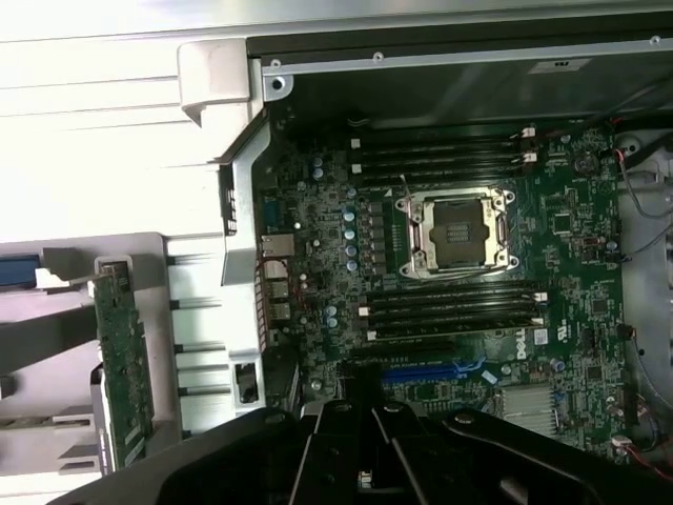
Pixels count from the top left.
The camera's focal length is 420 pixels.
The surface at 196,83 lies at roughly 199 mm from the camera.
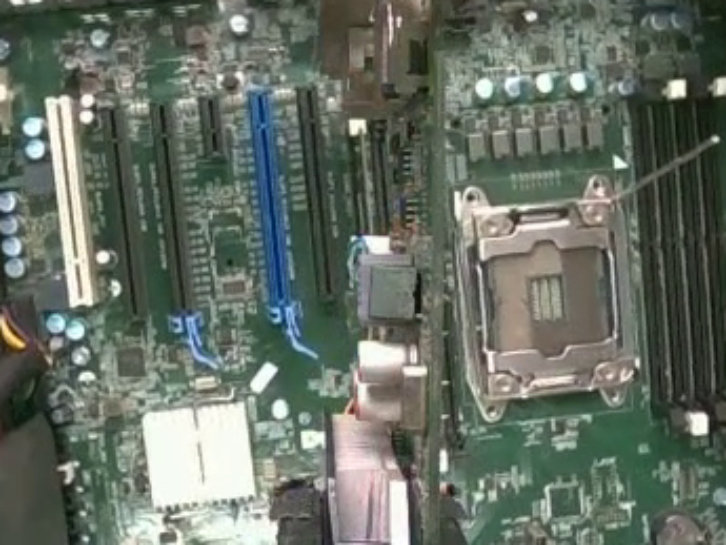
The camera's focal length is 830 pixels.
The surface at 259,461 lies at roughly 354 mm from the camera.
